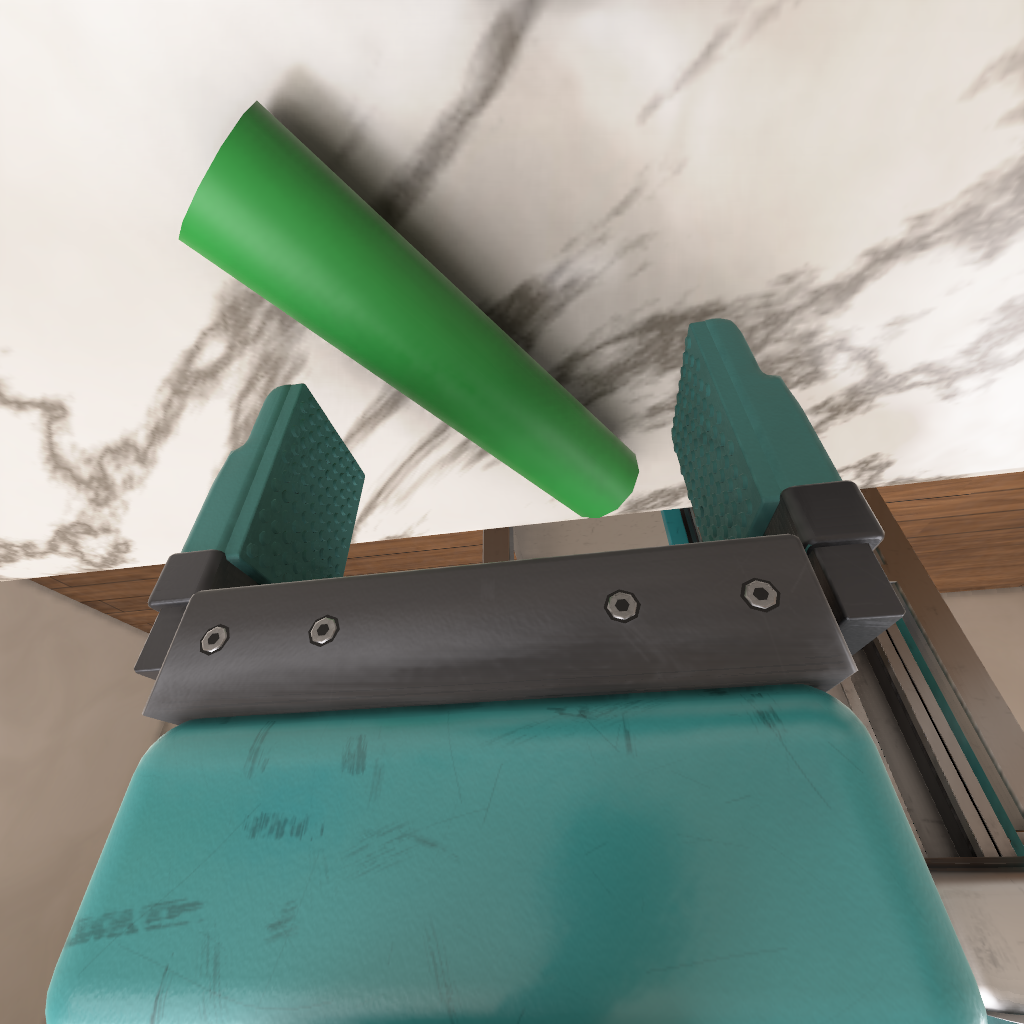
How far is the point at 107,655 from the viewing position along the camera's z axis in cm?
212.4

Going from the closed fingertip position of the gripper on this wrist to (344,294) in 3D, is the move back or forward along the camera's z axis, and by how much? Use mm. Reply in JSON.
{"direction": "back", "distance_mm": 26}

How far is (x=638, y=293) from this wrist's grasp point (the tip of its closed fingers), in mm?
54

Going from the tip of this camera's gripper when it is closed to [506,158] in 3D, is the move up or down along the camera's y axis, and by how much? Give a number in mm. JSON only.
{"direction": "up", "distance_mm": 54}

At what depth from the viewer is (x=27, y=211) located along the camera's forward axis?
0.378 feet

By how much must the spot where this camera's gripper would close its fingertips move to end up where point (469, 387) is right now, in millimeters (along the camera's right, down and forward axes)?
(-8, -5, -5)

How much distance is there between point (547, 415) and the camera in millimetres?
138

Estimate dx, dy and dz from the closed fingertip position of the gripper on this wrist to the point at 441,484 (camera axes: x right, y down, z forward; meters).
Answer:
(-0.028, 0.016, 0.077)

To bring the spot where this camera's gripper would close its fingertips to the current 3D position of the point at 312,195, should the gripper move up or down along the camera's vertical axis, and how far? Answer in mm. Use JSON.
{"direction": "up", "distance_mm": 36}

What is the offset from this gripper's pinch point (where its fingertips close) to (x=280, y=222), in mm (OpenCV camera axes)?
(-43, -29, -37)

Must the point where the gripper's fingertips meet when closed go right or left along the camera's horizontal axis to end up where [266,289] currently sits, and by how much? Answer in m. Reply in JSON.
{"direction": "left", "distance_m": 0.051}

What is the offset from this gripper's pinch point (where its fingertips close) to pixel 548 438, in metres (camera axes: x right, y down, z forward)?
(0.014, 0.006, 0.013)

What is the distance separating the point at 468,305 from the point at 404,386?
27mm

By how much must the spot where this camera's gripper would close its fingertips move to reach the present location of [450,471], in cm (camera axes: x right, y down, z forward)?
(-2.3, 1.1, 7.0)

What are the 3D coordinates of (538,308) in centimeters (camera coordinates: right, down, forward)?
(0.8, -6.1, 13.8)

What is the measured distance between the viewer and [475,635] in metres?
0.064

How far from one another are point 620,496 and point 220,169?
13.5 centimetres

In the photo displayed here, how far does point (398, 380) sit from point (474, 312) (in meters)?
0.027

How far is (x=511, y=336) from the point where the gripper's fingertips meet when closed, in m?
0.033

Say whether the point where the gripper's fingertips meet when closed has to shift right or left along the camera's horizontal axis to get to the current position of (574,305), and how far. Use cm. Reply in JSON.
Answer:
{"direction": "right", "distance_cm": 2.2}
